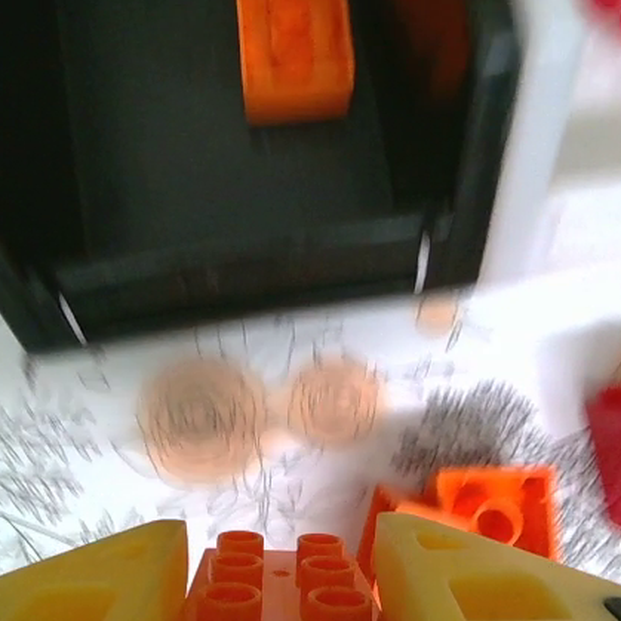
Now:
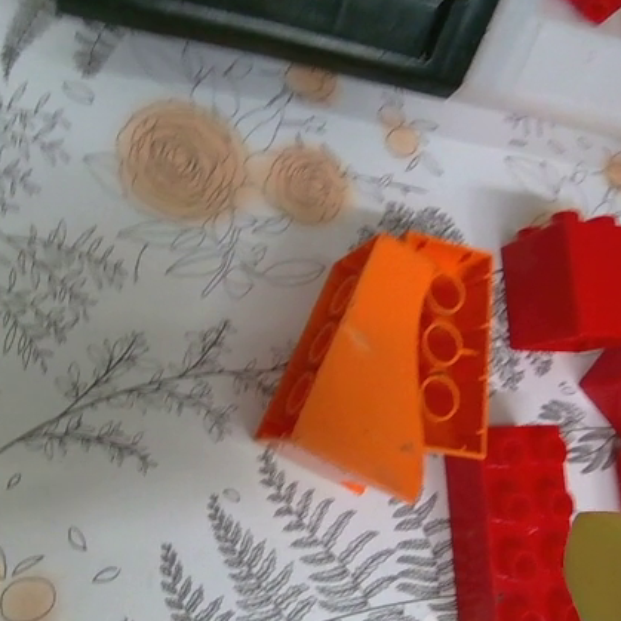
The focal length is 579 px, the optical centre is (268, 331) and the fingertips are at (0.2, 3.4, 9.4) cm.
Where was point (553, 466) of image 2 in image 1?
out of view
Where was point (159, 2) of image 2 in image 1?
[128, 324]
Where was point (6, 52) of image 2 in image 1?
[28, 364]
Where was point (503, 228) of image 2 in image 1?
[584, 377]
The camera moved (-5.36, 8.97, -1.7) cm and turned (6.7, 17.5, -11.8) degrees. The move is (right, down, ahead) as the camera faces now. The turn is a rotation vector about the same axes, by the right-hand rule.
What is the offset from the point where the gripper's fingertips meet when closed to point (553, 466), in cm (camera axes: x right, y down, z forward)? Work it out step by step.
In image 1: out of view, so can't triangulate
Depth by eye ≈ 17.7 cm
Right of the camera = (x − centre x) × depth ÷ focal length = (553 − 268) × 17.7 ÷ 579 = 8.7 cm
Down from the camera = (y − centre y) × depth ÷ focal length = (466 − 331) × 17.7 ÷ 579 = 4.1 cm
From the fingertips = (right, down, depth) − fingertips = (8.7, 4.1, 17.7) − (0.2, 3.4, 9.4) = (8.5, 0.7, 8.3) cm
Would the fingertips close on that exact spot? no
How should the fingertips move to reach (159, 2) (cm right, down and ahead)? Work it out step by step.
In image 1: (128, 324)
Lens distortion: small
Corrected for the turn = (128, 324) rotated by (-6.7, -17.5, 11.8) degrees = (-83, 343)
Shift in y = 343 − 2 = 341 px
Pixels from centre = 343 − 331 = 12 px
Depth = (focal length × move down − pixels from centre × move ahead) ÷ shift = (579 × 8.97 − 12 × (-1.7)) ÷ 341 = (5193.63 − (-20.4)) ÷ 341 = 5214.03 ÷ 341 = 15.3 cm
Right of the camera = (x − centre x) × depth ÷ focal length = (159 − 268) × 15.3 ÷ 579 = -2.9 cm
Down from the camera = (y − centre y) × depth ÷ focal length = (2 − 331) × 15.3 ÷ 579 = -8.7 cm
From the fingertips = (right, down, depth) − fingertips = (-2.9, -8.7, 15.3) − (0.2, 3.4, 9.4) = (-3.1, -12.1, 5.9) cm
Would the fingertips close on that exact spot? no
